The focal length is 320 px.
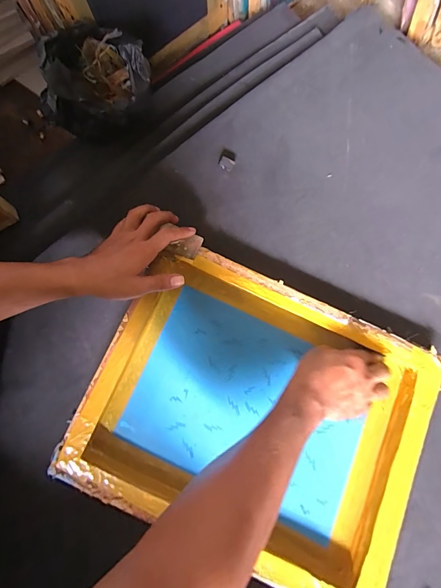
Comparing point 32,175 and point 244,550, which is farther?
point 32,175

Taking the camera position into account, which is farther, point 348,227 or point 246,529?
point 348,227

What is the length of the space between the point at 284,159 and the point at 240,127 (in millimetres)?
96

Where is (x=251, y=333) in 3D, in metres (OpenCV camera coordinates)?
(0.046, 0.047, 0.533)

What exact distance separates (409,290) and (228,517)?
41.5cm

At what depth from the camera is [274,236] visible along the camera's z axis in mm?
536

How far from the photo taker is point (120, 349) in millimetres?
483

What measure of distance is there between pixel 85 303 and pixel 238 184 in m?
0.315

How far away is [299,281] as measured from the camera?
51.9 centimetres

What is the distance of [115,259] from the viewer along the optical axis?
41.9 centimetres

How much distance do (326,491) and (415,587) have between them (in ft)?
0.496

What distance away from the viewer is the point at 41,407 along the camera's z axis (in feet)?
1.657

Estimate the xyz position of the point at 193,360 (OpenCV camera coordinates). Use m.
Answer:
(-0.044, 0.086, 0.527)

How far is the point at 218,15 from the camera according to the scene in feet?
1.918

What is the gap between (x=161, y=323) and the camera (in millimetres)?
517

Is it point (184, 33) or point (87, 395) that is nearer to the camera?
point (87, 395)

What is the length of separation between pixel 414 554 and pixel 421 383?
22.5 centimetres

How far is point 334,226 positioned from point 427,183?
191 mm

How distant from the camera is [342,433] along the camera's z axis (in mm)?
551

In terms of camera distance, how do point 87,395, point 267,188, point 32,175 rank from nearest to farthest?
point 87,395 < point 267,188 < point 32,175

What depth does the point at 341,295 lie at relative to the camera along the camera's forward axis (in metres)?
0.533

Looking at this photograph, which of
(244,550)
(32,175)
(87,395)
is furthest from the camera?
(32,175)

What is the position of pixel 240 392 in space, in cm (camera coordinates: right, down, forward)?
(2.7, 13.0, 53.4)
